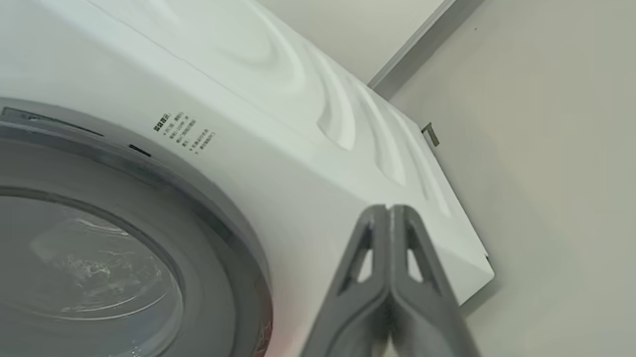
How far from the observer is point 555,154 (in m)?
0.643

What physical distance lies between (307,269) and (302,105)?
0.192 metres

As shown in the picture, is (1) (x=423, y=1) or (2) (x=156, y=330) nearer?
(2) (x=156, y=330)

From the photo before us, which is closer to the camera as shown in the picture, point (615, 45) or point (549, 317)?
point (549, 317)

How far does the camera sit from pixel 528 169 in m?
0.670

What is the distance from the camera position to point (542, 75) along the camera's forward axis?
2.463ft

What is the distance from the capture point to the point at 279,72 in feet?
1.994

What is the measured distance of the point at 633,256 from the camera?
479mm

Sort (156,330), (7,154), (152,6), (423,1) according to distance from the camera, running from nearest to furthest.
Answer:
(7,154), (152,6), (156,330), (423,1)

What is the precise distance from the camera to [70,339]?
62.0 centimetres

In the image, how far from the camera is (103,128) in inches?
16.70

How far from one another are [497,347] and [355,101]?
15.80 inches

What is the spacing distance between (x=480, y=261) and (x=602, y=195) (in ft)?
0.550

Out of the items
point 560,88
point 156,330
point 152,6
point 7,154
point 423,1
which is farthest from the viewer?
point 423,1

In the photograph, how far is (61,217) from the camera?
501 mm

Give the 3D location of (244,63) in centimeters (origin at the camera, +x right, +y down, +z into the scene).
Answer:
(-7.9, -12.5, 55.2)

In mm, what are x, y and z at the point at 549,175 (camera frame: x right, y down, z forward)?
(315, -6, 633)

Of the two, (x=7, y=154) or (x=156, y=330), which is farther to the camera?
(x=156, y=330)

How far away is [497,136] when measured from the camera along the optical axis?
2.518ft

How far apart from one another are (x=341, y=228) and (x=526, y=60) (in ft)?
1.645

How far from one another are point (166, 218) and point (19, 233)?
171 millimetres

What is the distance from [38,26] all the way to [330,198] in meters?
0.278

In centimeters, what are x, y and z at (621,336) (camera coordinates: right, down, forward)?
(30.5, 15.9, 44.7)
